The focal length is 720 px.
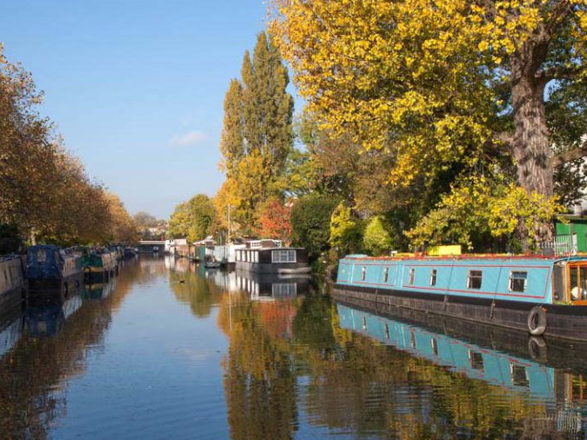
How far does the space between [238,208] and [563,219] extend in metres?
50.8

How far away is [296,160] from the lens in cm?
6950

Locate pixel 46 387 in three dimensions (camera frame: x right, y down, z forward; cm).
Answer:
(-544, 369, 1579)

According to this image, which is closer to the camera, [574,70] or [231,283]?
[574,70]

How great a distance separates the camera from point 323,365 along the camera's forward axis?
17.6 m

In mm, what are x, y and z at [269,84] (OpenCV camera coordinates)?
(-2355, -13088, 69093)

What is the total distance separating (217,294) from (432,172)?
20.0m

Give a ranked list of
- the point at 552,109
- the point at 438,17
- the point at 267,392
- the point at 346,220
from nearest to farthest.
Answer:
the point at 267,392
the point at 438,17
the point at 552,109
the point at 346,220

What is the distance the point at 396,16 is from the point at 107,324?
15943mm

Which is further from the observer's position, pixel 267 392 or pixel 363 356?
pixel 363 356

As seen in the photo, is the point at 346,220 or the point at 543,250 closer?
the point at 543,250

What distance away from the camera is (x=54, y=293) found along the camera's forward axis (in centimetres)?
4312

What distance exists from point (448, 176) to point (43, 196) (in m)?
22.0

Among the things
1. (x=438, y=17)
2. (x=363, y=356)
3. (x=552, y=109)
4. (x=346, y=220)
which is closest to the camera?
(x=363, y=356)

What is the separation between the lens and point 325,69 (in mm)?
25023

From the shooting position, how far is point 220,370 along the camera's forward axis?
680 inches

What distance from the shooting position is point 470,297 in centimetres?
2475

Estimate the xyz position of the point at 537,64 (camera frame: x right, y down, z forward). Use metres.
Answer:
(8.36, -5.32, 24.48)

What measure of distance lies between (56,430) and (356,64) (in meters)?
16.9

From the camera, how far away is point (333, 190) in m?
63.3

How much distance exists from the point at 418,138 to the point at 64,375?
14163mm

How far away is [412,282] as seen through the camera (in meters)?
29.9

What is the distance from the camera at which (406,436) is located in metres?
11.0
